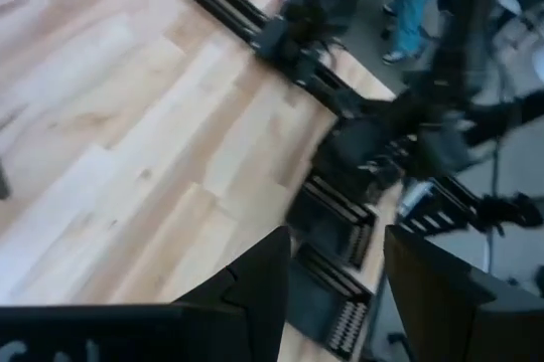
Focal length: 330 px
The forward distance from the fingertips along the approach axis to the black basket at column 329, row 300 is 331mm.
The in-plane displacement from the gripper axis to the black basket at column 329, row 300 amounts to 24mm to the right and 297mm down.
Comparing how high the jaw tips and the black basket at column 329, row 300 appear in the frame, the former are higher.
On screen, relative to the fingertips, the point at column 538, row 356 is lower.
